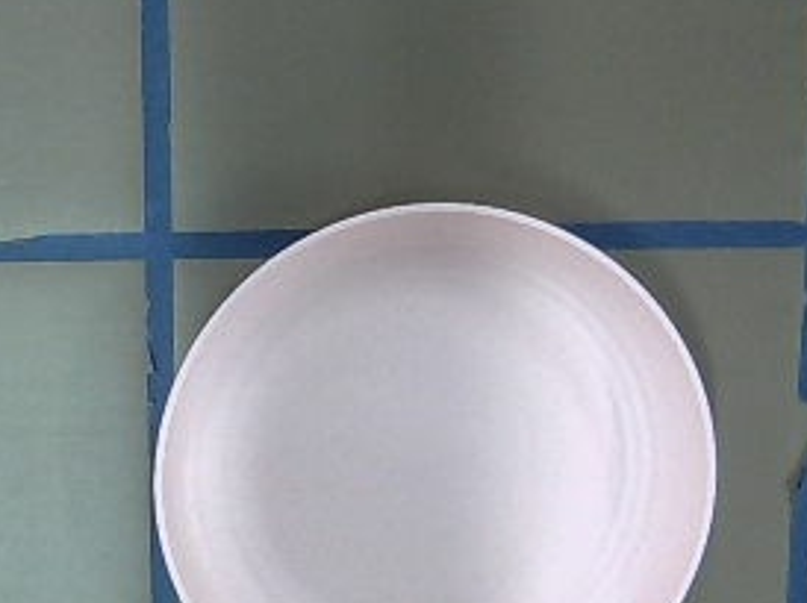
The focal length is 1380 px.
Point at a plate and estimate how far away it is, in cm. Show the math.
Position in the image: (437, 475)
Edges: (154, 477), (717, 477)
Span in pixels = 717 − 154 = 563 px
Real span ≈ 19.9 cm
Depth = focal length × real span ÷ span in pixels = 1380 × 19.9 ÷ 563 = 48.8 cm
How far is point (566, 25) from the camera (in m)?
0.487
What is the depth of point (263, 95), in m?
0.488
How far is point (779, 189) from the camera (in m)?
0.498
